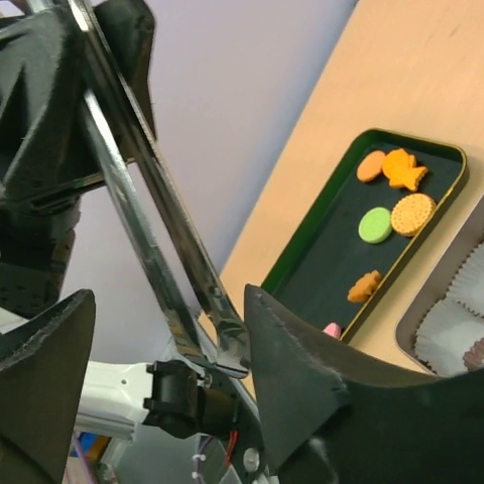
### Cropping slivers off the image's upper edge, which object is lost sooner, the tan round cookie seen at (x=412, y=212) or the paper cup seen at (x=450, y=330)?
the tan round cookie

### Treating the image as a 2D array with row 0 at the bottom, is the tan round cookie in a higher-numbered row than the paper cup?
yes

